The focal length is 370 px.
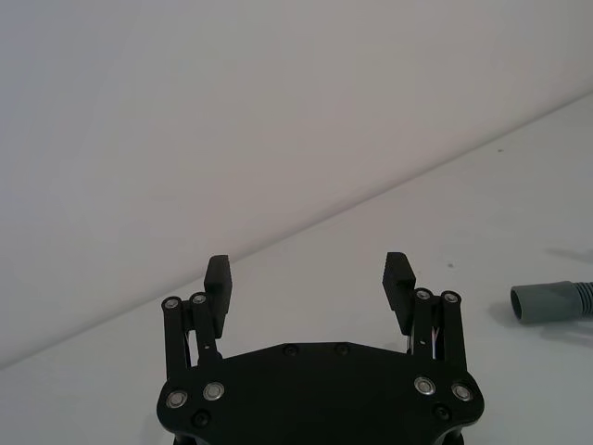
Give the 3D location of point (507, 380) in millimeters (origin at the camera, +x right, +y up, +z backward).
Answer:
(160, -118, -272)

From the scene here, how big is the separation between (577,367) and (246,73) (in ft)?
1.370

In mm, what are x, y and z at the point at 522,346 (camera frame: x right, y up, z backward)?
(185, -100, -295)

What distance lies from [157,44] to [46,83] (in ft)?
0.363

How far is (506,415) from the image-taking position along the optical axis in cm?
24.9

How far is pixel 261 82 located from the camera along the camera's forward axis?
0.431 m

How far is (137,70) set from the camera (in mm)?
371

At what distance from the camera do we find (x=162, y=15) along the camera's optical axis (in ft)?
1.182

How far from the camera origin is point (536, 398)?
0.258m

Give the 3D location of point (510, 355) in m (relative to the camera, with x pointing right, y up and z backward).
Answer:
(0.173, -0.105, -0.289)

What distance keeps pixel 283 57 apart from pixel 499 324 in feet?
1.186

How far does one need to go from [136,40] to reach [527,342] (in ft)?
1.485

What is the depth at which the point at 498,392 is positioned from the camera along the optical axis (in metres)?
0.265

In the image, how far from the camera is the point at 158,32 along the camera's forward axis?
1.199 ft

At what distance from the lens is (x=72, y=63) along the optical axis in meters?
0.346

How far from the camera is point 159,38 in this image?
0.368 meters
